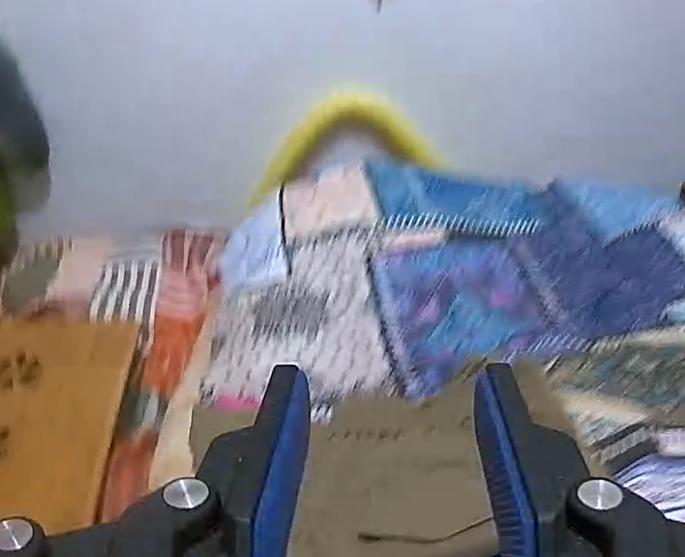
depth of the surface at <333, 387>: 25in
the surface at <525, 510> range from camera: 3in
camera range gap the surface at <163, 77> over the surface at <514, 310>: 29in
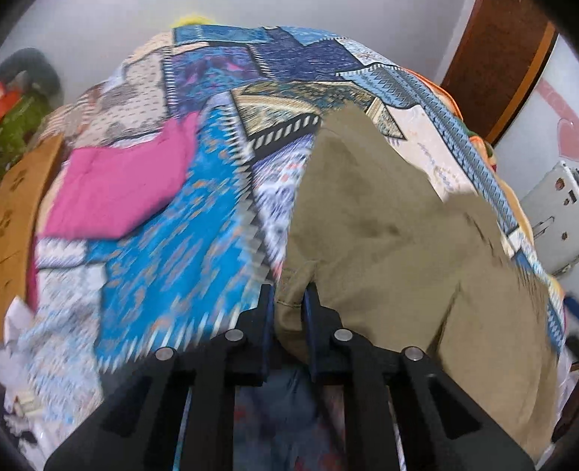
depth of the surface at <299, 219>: 6in
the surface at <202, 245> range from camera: 6in
